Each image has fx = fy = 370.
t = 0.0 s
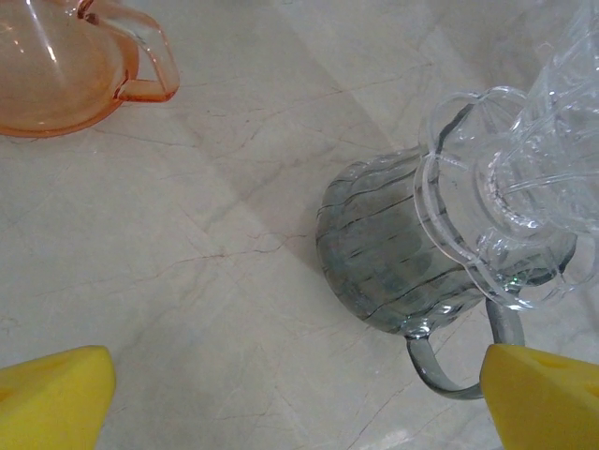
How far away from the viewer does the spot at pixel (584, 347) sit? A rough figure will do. about 27 cm
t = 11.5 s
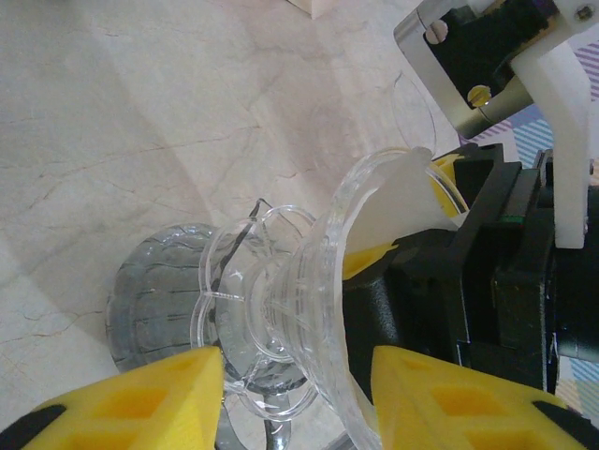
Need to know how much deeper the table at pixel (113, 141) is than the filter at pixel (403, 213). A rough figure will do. about 11 cm
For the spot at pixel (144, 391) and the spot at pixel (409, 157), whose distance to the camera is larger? the spot at pixel (409, 157)
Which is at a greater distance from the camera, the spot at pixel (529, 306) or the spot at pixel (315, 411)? the spot at pixel (315, 411)
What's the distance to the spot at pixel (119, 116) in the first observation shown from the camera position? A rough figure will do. about 21 cm
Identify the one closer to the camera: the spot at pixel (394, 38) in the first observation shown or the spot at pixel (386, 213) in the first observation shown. the spot at pixel (386, 213) in the first observation shown
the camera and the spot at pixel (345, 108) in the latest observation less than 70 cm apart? yep
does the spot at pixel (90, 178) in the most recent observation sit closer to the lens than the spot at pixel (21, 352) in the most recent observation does nope
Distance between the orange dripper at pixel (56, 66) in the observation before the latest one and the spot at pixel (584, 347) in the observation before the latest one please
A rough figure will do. about 38 cm
